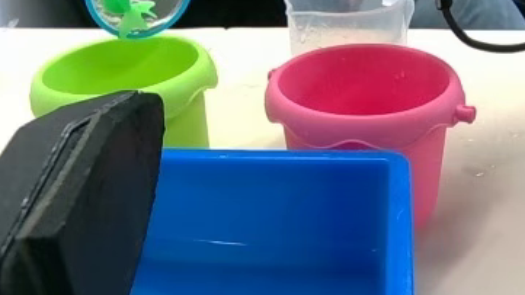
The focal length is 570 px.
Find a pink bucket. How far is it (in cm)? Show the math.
Location: (355, 96)
Edge pixels: (291, 59), (443, 151)
Size in the image = sqrt((443 - 291)**2 + (151 - 59)**2) = 178 px
True size ~ 10.3 cm
Depth = focal length * true size / size in the image = 570 * 10.3 / 178 = 33.0 cm
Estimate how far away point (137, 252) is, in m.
0.085
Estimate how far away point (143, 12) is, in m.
0.377
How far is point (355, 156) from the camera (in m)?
0.276
